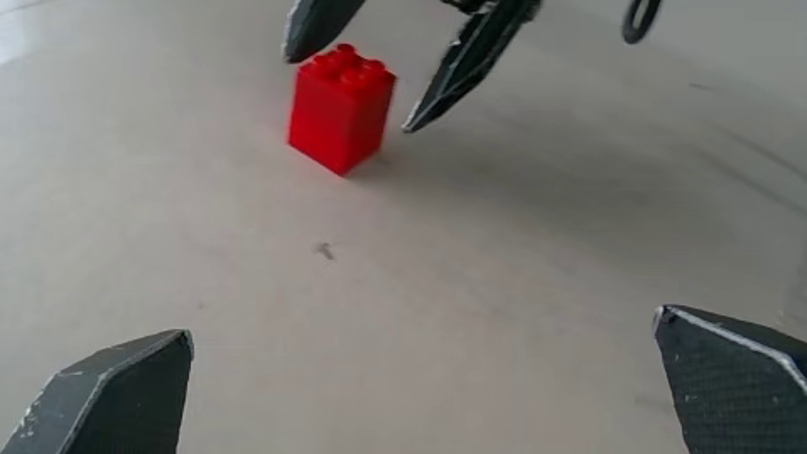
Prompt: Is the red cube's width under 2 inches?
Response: yes

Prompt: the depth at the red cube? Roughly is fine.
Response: The red cube sits about 10 inches away.

